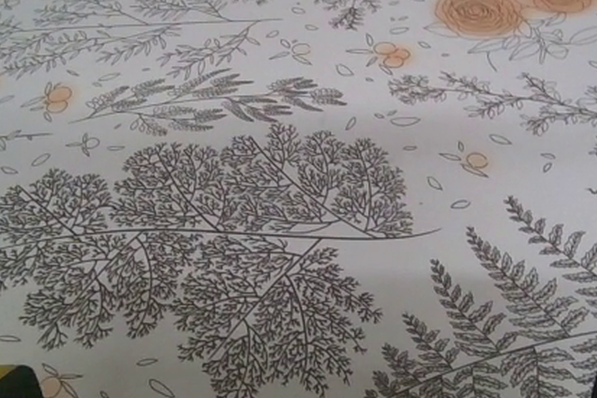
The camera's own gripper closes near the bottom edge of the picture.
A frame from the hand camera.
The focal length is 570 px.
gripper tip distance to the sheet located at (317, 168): 123mm.
